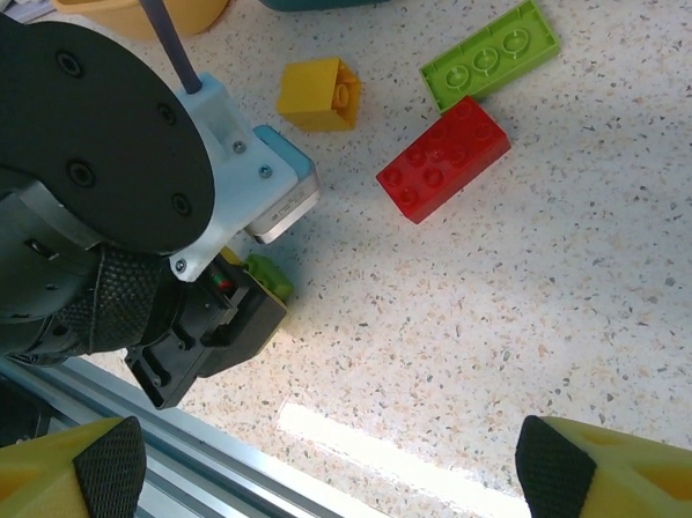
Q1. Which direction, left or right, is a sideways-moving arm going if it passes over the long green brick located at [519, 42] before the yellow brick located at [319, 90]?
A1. Left

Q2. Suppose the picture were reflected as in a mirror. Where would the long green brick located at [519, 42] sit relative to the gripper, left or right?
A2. Left

